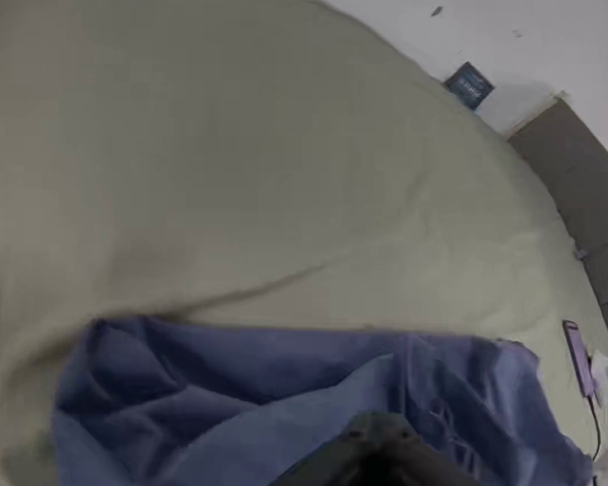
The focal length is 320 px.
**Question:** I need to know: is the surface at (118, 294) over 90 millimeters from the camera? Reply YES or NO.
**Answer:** YES

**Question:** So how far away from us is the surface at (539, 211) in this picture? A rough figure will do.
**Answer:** Measured from the camera, the surface at (539, 211) is 688 millimeters away.

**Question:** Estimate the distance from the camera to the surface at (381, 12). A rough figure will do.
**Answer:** The z-distance from the camera to the surface at (381, 12) is 837 millimeters.

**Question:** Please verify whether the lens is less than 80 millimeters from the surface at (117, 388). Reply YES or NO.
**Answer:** NO

